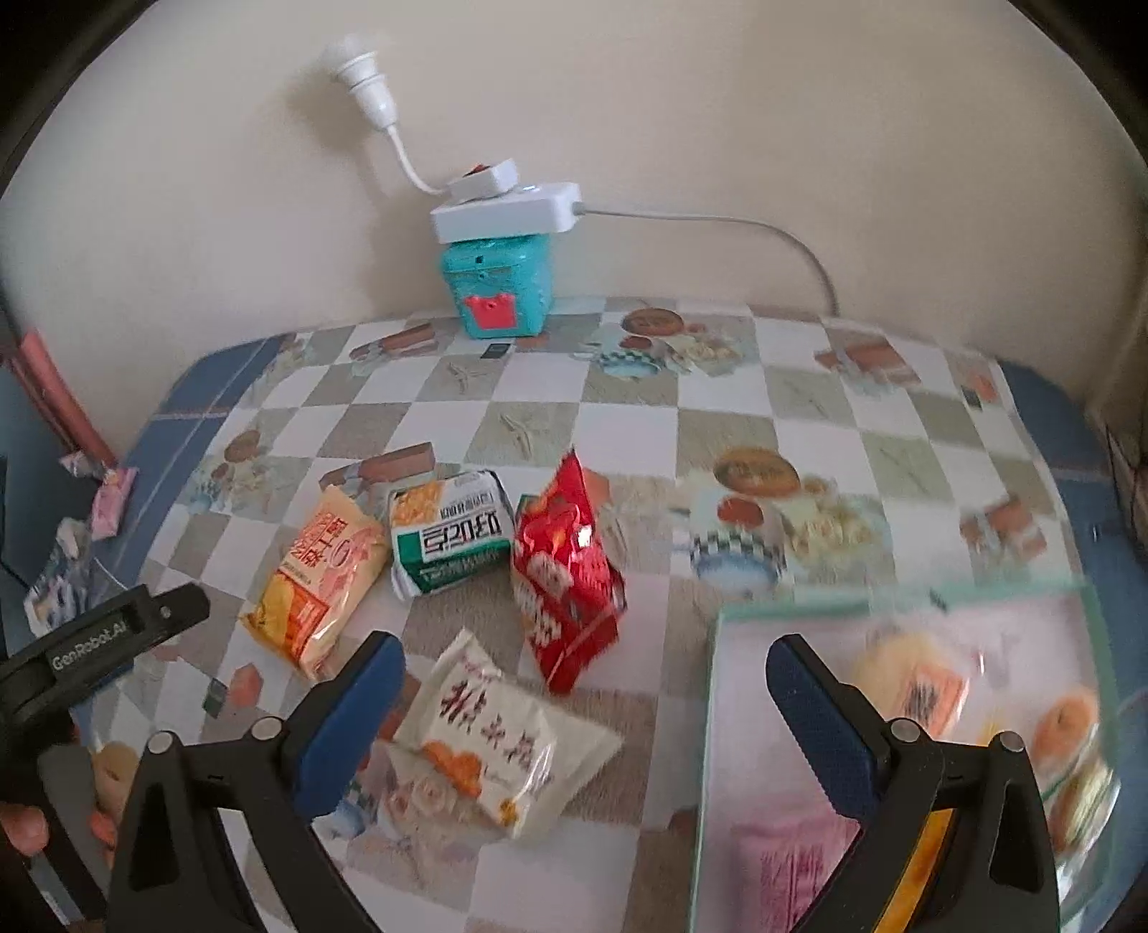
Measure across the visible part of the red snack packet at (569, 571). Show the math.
Actual size ≈ 4.0 cm
Endpoints: (514, 592), (606, 558)
Apparent size = sqrt((606 - 514)^2 + (592 - 558)^2) = 98 px
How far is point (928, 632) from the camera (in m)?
0.139
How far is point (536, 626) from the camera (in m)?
0.176
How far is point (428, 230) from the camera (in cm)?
34.5
